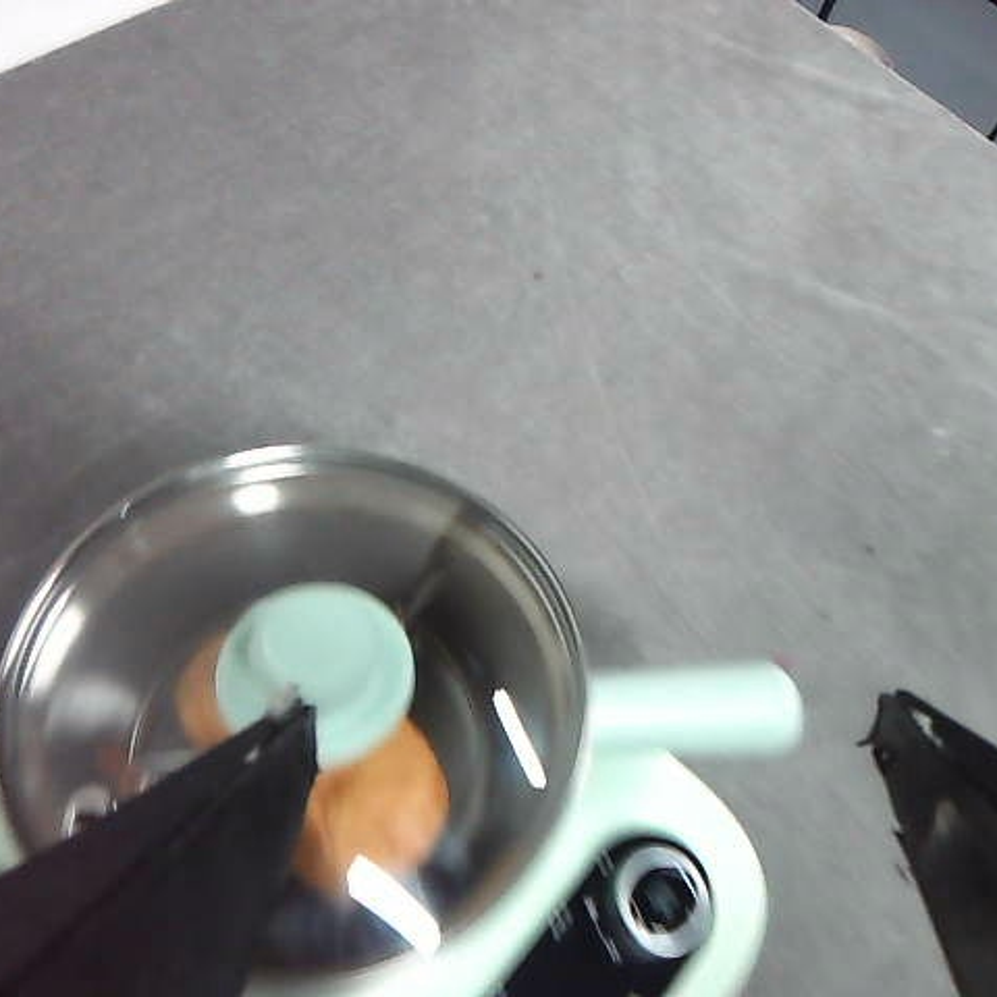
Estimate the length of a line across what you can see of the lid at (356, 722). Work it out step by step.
Actual size ≈ 15.4 cm
Edges: (51, 573), (553, 819)
Size in the image = sqrt((553 - 51)^2 + (819 - 573)^2) = 559 px
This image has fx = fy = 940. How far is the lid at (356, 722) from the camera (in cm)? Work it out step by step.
Distance = focal length * actual size / size in the image = 940 * 15.4 / 559 = 25.9 cm
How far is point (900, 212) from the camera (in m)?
0.647
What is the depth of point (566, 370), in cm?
51.8
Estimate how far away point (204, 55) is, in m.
0.556
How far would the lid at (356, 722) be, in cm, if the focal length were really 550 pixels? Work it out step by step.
Distance = focal length * actual size / size in the image = 550 * 15.4 / 559 = 15.2 cm
